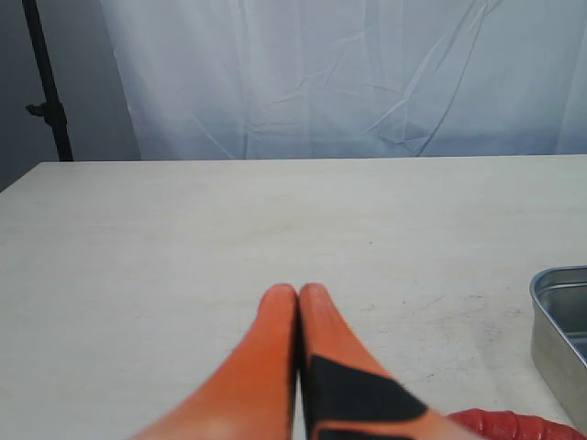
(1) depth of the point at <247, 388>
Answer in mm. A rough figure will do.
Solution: 71
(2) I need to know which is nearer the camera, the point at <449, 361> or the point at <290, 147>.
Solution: point at <449, 361>
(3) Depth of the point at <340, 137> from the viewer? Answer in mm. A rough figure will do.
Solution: 752
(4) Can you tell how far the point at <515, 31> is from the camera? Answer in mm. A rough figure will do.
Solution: 668
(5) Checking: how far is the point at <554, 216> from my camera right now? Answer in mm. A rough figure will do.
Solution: 533
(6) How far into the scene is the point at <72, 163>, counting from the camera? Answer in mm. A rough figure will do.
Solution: 711
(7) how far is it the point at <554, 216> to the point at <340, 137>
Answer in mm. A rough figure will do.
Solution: 337
